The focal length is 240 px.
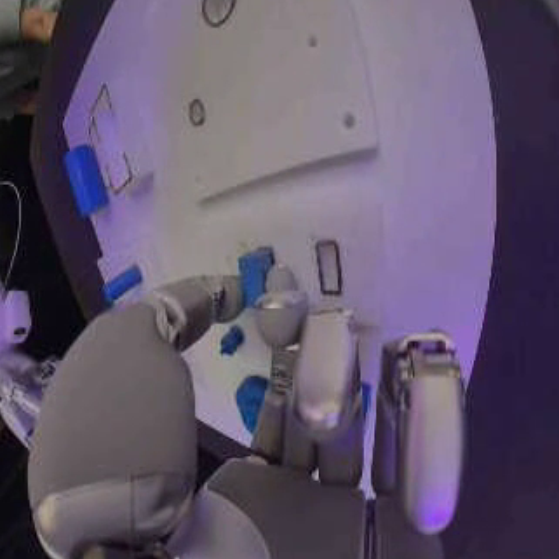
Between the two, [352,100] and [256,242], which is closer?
[352,100]

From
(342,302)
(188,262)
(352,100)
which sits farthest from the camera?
(188,262)

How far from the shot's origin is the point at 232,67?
104 millimetres

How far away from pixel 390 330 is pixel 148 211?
188mm

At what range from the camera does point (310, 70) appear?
92 mm

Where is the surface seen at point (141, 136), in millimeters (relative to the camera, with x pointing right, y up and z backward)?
(-98, 90, -148)

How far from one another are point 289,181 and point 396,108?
58 millimetres

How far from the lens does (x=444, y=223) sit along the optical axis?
0.307ft

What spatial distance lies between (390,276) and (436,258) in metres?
0.023

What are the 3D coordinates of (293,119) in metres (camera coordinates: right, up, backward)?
(0.008, 0.059, -0.102)

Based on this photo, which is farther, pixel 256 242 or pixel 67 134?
pixel 67 134

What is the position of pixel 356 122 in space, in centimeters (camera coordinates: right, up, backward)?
(3.3, 5.3, -9.2)

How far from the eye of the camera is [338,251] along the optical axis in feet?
0.379

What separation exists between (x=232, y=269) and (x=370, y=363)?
9.7 centimetres

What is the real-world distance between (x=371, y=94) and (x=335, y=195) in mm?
41

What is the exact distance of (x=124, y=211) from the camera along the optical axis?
0.193 metres

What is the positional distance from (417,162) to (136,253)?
224 mm

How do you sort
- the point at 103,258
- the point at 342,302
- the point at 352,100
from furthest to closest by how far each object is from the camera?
the point at 103,258
the point at 342,302
the point at 352,100

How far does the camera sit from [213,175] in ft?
0.430

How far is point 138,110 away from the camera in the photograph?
14.0 cm

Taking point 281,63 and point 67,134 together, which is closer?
point 281,63

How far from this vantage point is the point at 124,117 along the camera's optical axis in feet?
0.467

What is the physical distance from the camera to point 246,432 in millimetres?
227
